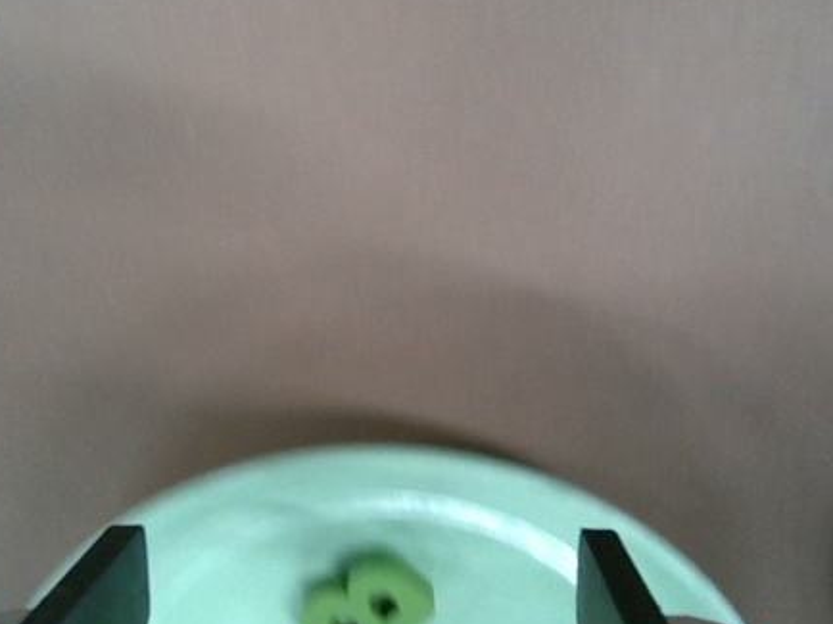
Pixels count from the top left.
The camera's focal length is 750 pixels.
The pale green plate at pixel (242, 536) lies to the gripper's left.
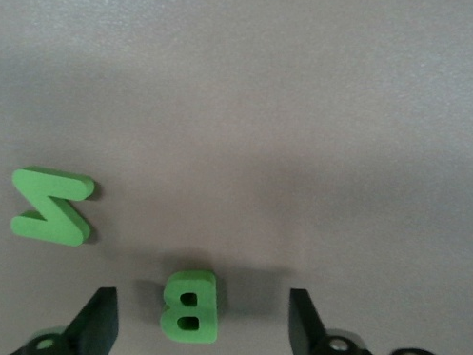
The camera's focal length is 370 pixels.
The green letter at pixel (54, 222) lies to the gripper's left.
